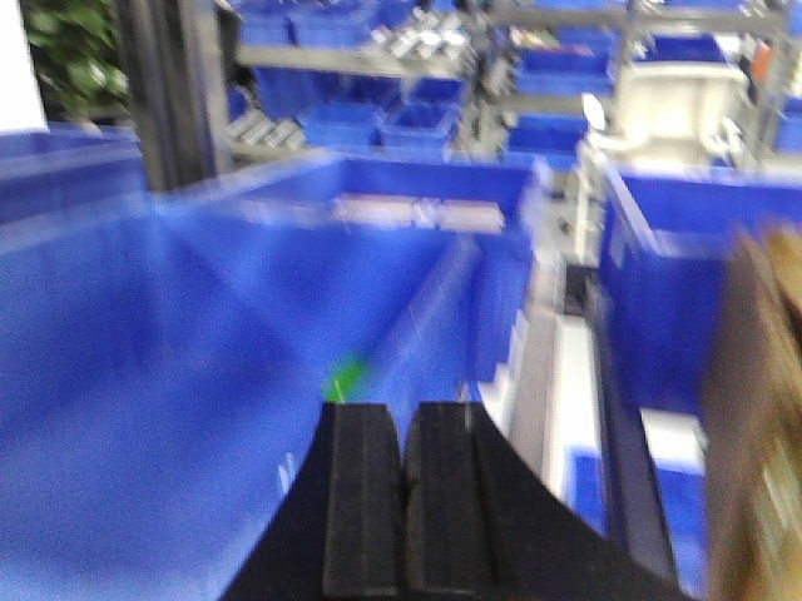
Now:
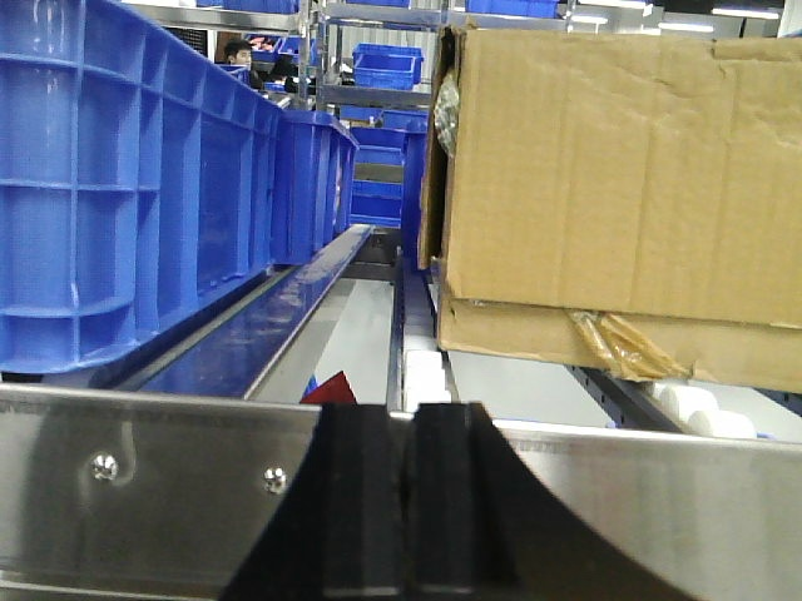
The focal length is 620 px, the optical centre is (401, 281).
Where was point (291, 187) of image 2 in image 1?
[480, 313]
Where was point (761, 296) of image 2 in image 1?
out of view
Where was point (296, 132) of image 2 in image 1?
[489, 251]
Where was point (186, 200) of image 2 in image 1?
hidden
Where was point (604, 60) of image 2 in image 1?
out of view
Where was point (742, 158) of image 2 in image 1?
out of view
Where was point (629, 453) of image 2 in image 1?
out of view
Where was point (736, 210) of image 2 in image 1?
out of view
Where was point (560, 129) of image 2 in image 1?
out of view
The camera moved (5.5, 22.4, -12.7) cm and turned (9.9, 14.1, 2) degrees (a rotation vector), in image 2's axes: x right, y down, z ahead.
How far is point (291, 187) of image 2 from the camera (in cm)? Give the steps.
Same point in image 1: (480, 313)
Lens distortion: small
Corrected for the turn = (480, 313) rotated by (-9.9, -14.1, -2) degrees = (329, 423)
Disparity in y = 423 - 187 = 236 px
Pixels from centre = 423 - 281 = 142 px
Depth = (focal length * move down - pixels from centre * move ahead) / disparity = (620 * 22.4 - 142 * (-12.7)) / 236 = (13888 - (-1803.4)) / 236 = 15691.4 / 236 = 66.5 cm
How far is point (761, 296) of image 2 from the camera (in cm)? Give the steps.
Same point in image 1: out of view, so can't triangulate
Estimated depth: about 34.5 cm
